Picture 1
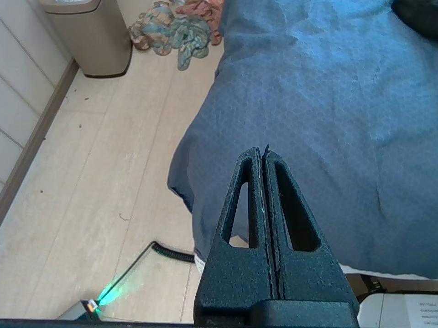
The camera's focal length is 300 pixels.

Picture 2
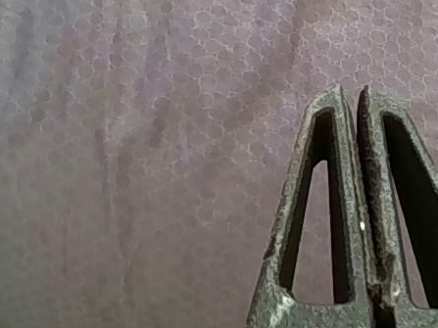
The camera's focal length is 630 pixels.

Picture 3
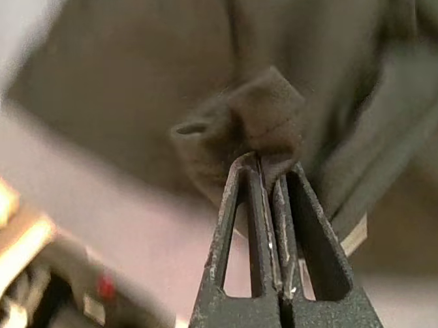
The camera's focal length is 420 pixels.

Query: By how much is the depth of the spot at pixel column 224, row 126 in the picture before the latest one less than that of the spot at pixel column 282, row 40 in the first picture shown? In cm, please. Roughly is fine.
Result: 7 cm
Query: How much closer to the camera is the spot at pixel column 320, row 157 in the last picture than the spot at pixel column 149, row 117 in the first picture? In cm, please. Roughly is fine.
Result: 90 cm
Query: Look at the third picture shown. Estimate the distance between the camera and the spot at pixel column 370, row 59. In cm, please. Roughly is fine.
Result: about 26 cm
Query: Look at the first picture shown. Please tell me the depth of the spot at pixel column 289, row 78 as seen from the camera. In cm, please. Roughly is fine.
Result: about 31 cm
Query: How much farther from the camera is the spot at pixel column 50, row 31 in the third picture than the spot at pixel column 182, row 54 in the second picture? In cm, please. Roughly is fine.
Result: 7 cm
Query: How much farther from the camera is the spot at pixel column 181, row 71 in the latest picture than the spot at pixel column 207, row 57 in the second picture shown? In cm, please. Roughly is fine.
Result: 4 cm
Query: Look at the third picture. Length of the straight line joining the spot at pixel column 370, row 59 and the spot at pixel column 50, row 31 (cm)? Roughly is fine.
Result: about 25 cm
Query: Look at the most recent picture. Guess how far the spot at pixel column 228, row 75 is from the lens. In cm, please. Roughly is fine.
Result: about 30 cm
